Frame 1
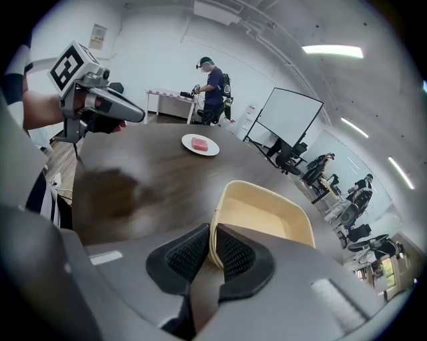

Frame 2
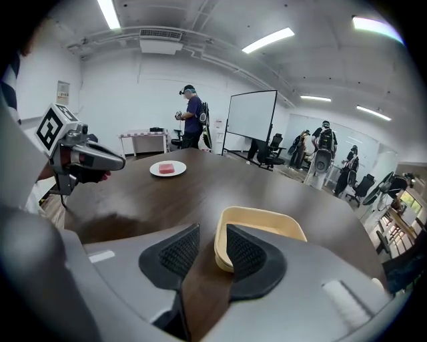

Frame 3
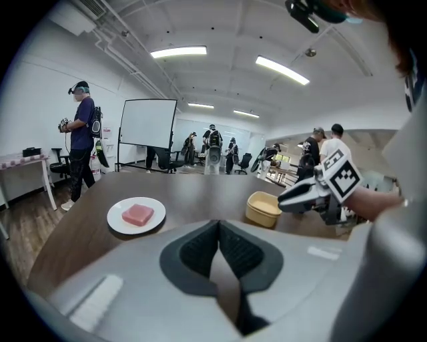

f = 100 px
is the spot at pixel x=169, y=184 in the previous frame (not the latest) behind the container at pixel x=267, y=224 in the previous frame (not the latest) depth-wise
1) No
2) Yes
2

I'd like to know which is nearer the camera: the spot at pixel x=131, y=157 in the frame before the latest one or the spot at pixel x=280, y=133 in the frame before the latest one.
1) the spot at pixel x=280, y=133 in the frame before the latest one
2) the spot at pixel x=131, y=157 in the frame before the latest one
2

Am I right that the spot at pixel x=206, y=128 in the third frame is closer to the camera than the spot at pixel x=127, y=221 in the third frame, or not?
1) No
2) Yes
1

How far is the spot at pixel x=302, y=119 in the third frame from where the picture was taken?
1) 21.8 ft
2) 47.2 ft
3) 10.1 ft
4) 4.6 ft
3

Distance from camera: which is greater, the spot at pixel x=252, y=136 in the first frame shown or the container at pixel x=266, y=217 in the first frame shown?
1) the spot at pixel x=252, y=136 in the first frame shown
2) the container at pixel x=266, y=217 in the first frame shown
1

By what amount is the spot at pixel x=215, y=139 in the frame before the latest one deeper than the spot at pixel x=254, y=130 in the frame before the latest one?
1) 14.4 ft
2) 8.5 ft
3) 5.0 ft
3

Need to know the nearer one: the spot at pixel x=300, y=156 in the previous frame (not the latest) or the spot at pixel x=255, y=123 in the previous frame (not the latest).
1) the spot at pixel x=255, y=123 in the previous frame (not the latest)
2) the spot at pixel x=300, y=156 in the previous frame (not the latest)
1

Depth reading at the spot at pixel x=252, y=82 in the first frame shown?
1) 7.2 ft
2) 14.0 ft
1

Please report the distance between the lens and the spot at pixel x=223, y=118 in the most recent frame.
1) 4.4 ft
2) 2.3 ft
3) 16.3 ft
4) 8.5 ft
3

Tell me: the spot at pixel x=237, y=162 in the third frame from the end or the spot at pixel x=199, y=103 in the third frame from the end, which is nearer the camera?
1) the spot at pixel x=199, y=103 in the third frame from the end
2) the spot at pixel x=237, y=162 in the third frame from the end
2

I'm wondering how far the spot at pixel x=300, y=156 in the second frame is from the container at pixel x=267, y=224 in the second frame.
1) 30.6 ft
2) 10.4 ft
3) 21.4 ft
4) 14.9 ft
4

